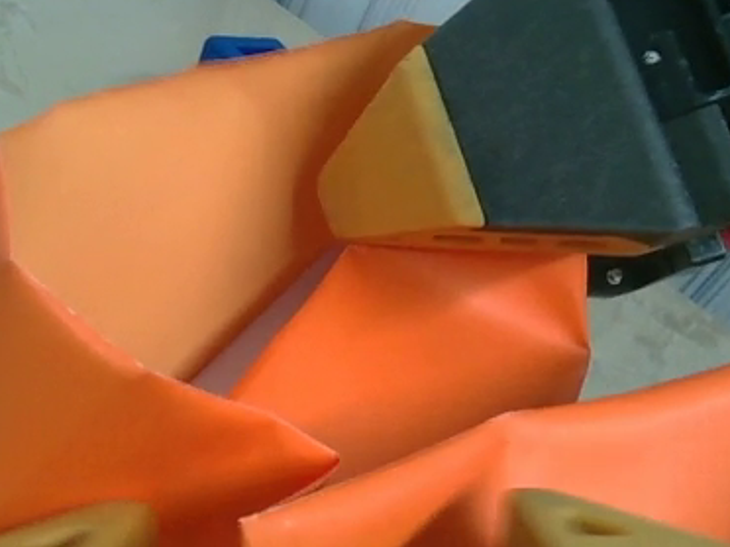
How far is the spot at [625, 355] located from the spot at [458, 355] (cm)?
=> 38.8 centimetres
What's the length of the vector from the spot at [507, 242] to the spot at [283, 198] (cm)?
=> 4.4 centimetres
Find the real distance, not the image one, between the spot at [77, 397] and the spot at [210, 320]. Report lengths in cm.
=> 5.3 centimetres
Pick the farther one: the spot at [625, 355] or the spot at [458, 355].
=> the spot at [625, 355]
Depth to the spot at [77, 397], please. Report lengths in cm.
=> 8.5 centimetres
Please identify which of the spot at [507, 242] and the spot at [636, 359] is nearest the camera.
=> the spot at [507, 242]
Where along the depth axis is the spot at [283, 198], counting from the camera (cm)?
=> 15.0 centimetres
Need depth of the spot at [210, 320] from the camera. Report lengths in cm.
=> 13.8 centimetres
